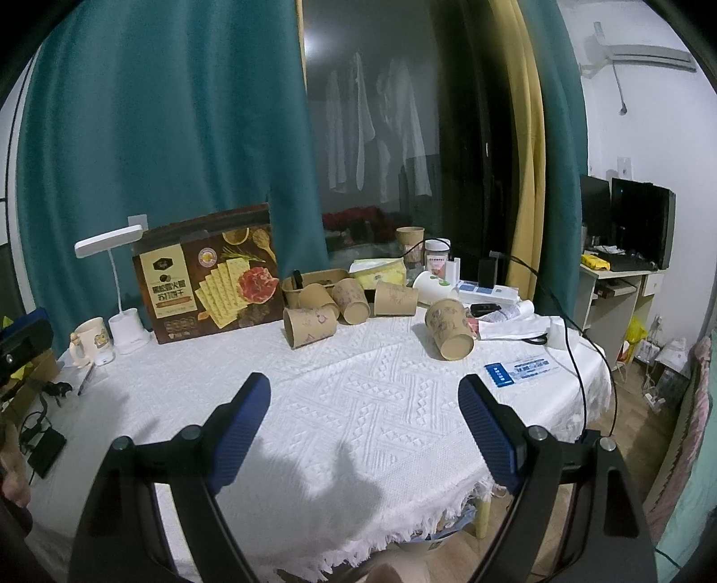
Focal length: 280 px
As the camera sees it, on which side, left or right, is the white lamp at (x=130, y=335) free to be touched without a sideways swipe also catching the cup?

left

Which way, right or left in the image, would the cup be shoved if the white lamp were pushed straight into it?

right

